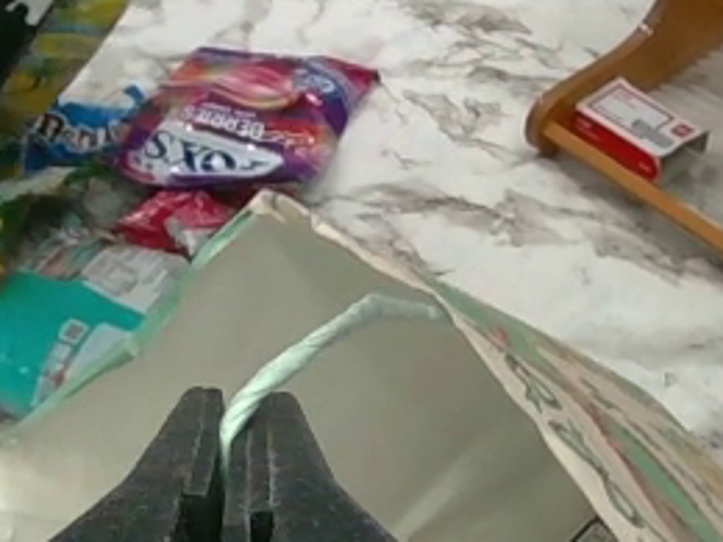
Query: distance camera the point at (596, 332)
Roughly is fine. Spell it out.
Result: Fifty-seven centimetres
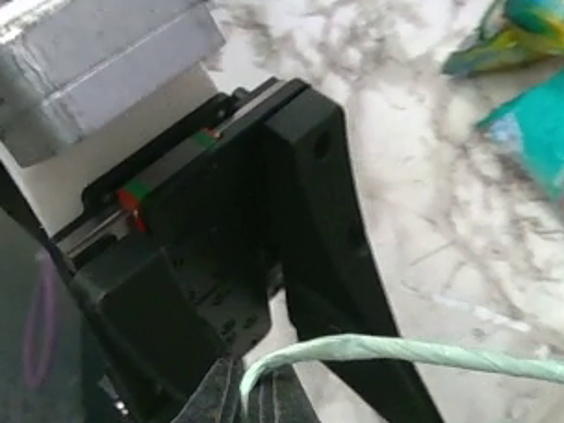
Query: distance camera the point at (43, 84)
Roughly is fine. Spell it out.
Result: Fourteen centimetres
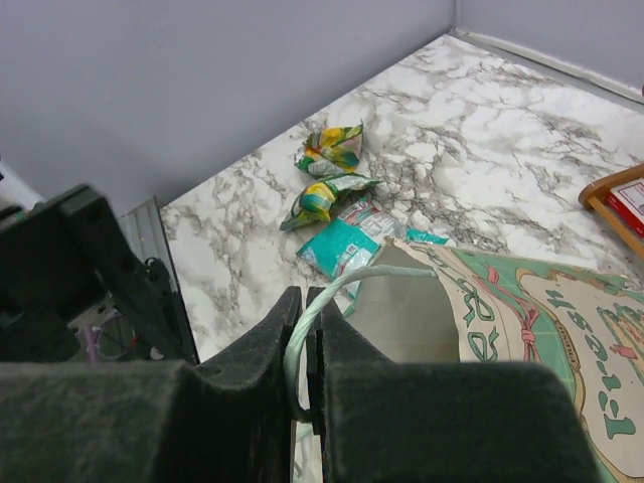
Query: distance camera the point at (46, 164)
Roughly is fine. Spell it out.
Result: Seventy centimetres
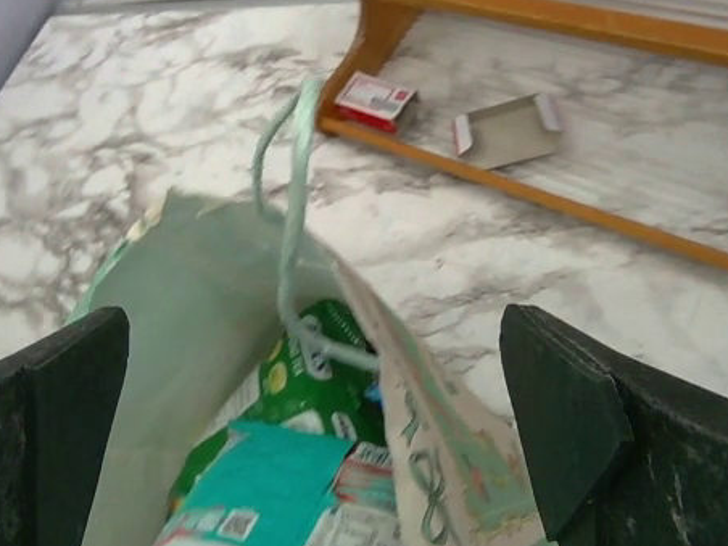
Query: distance camera the point at (157, 303)
Roughly is fine. Spell it out.
Result: Twenty-seven centimetres
